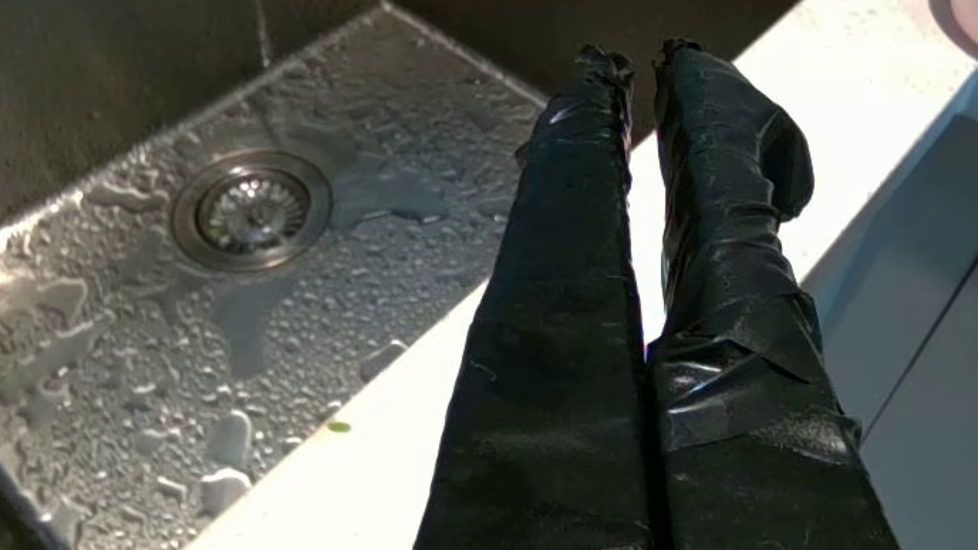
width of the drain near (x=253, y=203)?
11.1 cm.

